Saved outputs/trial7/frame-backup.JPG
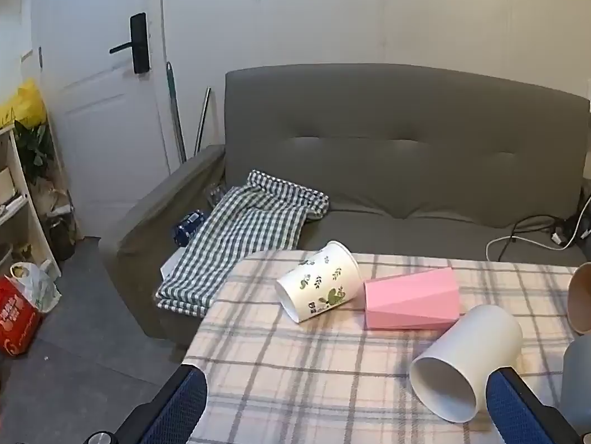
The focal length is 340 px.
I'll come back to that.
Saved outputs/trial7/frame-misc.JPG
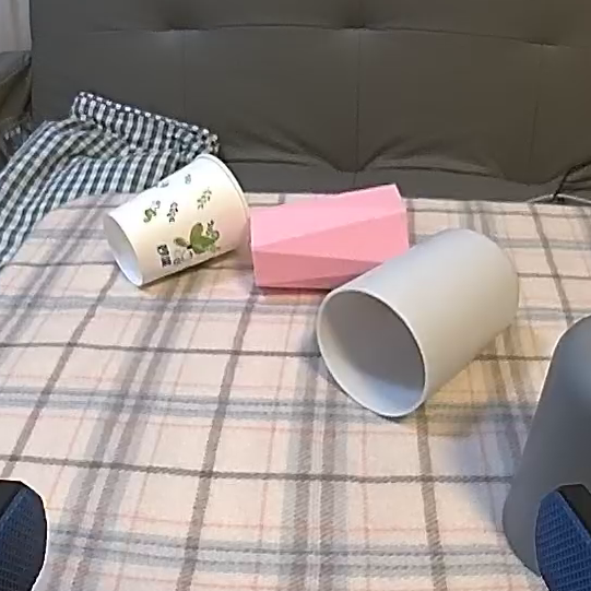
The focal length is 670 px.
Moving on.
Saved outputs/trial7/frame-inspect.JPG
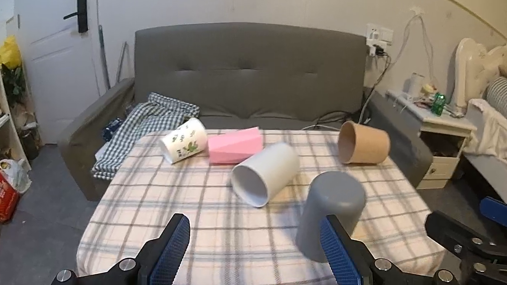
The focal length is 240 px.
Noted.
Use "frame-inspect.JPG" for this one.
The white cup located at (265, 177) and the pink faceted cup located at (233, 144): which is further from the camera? pink faceted cup
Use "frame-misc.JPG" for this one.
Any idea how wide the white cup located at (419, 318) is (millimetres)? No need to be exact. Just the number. 67
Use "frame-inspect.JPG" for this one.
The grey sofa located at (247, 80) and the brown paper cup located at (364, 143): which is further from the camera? grey sofa
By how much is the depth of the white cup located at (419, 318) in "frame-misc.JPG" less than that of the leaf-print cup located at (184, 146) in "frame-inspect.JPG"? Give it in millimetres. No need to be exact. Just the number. 114
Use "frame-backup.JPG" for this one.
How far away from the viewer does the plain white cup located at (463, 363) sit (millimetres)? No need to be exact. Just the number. 247
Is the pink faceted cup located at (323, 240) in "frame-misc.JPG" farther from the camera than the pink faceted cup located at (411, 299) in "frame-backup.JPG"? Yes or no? Yes.
